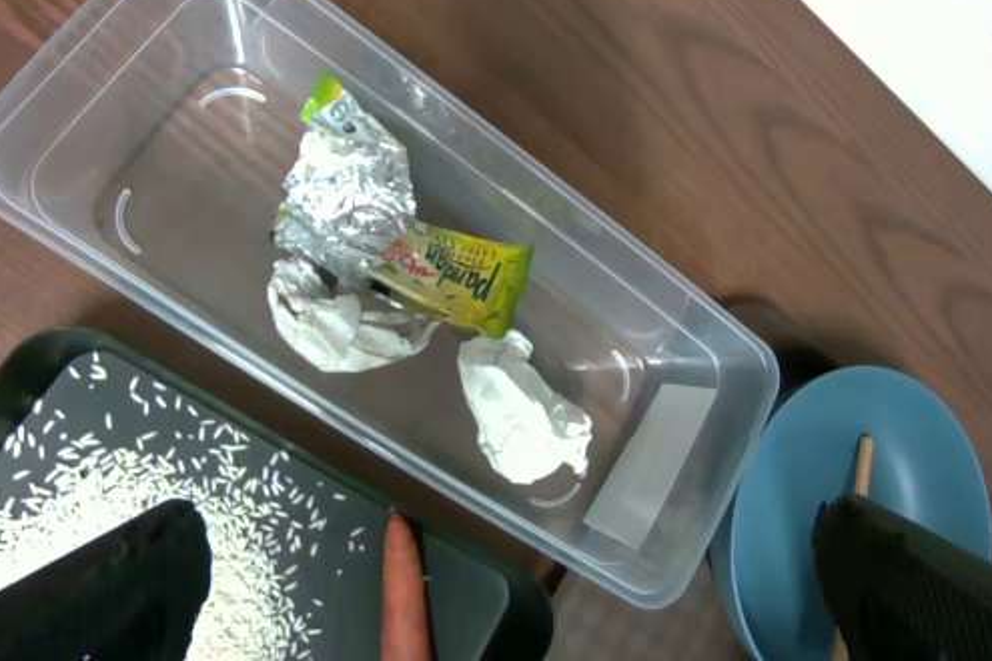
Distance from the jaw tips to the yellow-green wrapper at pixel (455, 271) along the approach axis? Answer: The yellow-green wrapper at pixel (455, 271) is 22.5 cm ahead.
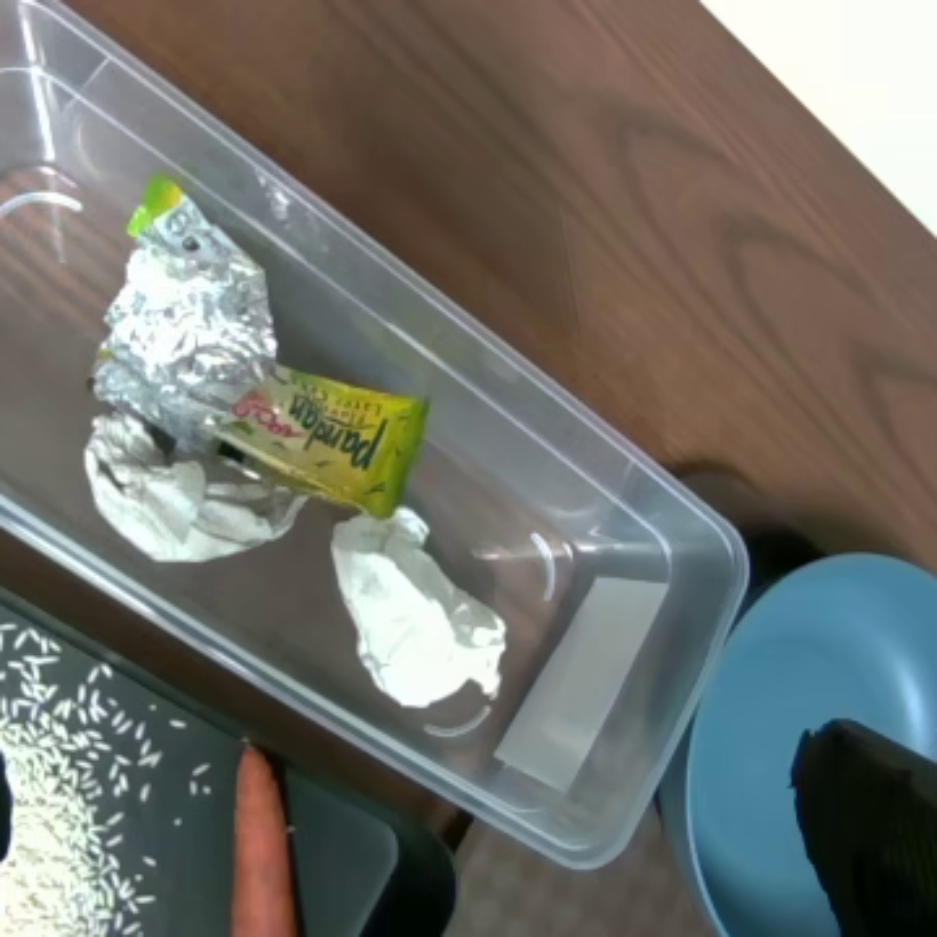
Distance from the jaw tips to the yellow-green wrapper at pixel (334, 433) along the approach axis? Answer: The yellow-green wrapper at pixel (334, 433) is 22.5 cm ahead.
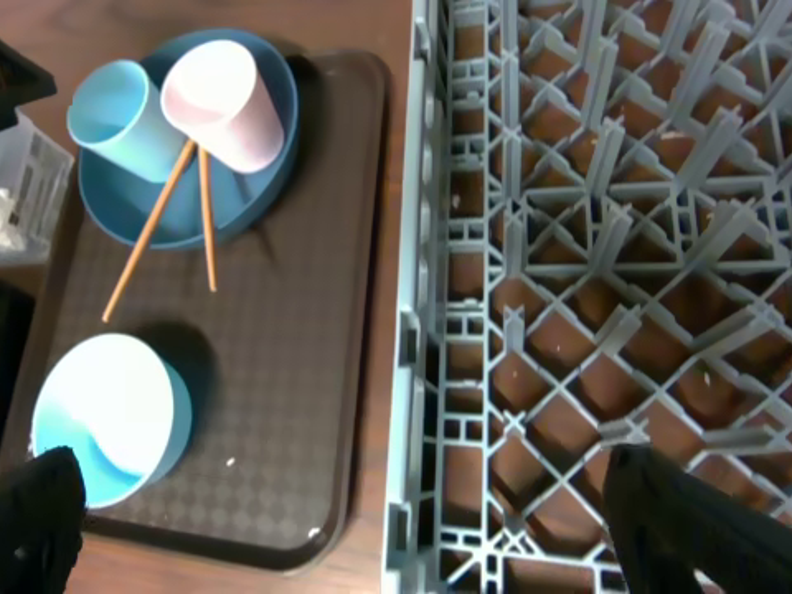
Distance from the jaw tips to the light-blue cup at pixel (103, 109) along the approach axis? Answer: The light-blue cup at pixel (103, 109) is 38.6 cm ahead.
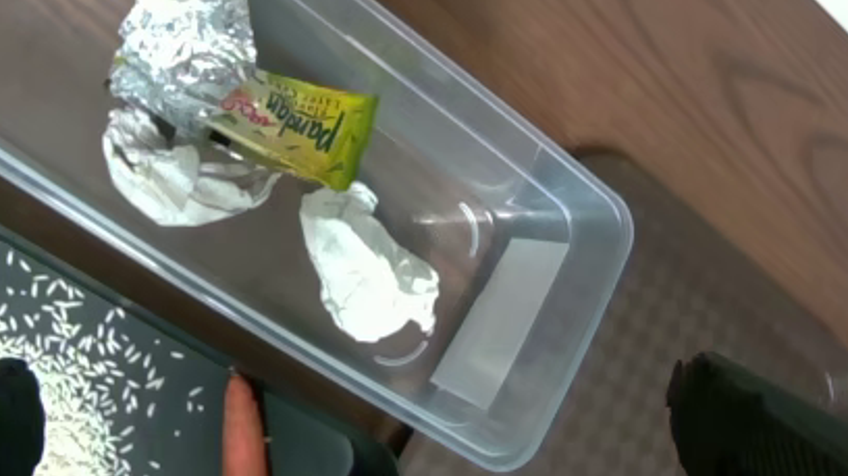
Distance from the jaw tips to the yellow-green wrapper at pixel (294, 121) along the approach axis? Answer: The yellow-green wrapper at pixel (294, 121) is 22.5 cm ahead.
